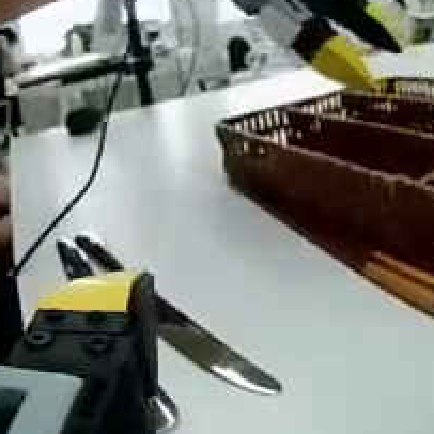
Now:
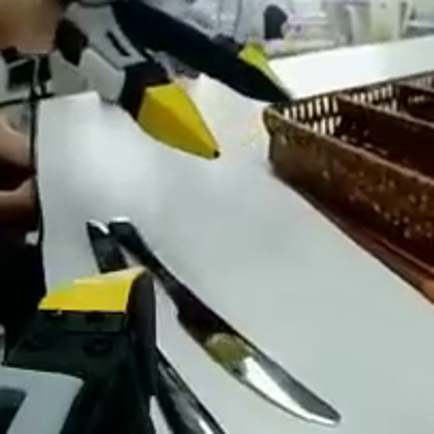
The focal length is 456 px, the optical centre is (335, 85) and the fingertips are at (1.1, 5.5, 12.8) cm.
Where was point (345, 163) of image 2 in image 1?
[290, 163]
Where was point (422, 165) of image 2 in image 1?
[367, 163]
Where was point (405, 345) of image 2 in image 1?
[346, 322]
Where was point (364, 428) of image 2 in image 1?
[306, 398]
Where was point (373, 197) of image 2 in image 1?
[315, 192]
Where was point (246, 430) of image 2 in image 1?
[199, 405]
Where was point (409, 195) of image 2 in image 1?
[348, 186]
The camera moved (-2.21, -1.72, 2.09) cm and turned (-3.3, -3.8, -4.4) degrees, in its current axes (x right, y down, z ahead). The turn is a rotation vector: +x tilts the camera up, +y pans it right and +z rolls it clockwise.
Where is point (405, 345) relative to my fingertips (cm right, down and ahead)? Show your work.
Same point in image 1: (346, 322)
Lens distortion: too large to triangulate
Depth by eye: about 18.4 cm
Right of the camera: about 3.2 cm
Down from the camera: about 12.0 cm
Offset = (right, down, depth) - fingertips = (3.2, 12.0, 18.4) - (1.1, 5.5, 12.8) = (2.1, 6.5, 5.6) cm
Is that point where the fingertips would close? no
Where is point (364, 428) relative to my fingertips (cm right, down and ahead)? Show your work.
Same point in image 1: (306, 398)
Lens distortion: too large to triangulate
Depth by eye: about 13.7 cm
Right of the camera: about 1.1 cm
Down from the camera: about 13.1 cm
Offset = (right, down, depth) - fingertips = (1.1, 13.1, 13.7) - (1.1, 5.5, 12.8) = (0.0, 7.6, 0.9) cm
Is that point where the fingertips would close? no
